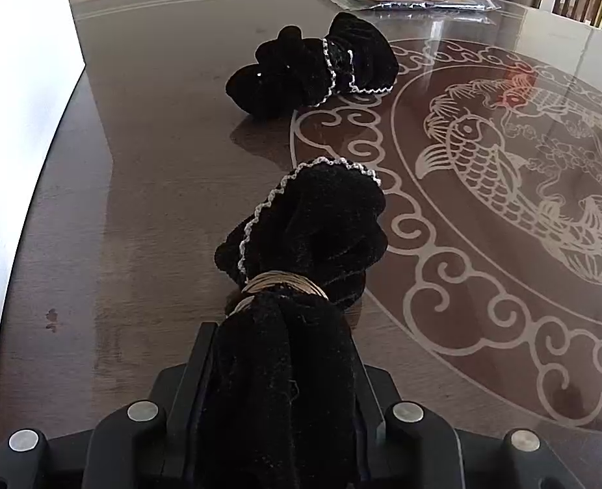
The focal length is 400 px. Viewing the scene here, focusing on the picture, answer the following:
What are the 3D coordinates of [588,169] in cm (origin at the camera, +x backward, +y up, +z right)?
(-21.2, 4.7, 19.2)

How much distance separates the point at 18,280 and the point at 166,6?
32.8cm

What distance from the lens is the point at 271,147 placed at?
19.7 centimetres

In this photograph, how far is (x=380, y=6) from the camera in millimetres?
340

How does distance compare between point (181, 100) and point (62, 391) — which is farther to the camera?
point (181, 100)

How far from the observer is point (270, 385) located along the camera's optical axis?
0.263 ft

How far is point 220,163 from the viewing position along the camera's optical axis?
187 millimetres

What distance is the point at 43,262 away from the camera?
0.478 feet

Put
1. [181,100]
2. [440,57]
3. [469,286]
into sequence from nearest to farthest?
[469,286]
[181,100]
[440,57]

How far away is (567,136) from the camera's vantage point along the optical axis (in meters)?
0.23

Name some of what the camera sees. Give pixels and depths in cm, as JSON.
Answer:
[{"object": "dark table", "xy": [161, 188], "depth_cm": 17.5}]

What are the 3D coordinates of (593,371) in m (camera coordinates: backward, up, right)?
(-0.128, -0.053, 0.124)

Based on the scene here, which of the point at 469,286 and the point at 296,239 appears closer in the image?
the point at 296,239

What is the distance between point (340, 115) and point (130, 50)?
7.25 inches

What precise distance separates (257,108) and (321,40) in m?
0.05

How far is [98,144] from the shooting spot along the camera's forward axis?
19.5 centimetres

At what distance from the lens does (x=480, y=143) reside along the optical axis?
0.701 feet

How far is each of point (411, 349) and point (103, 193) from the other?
15.0cm
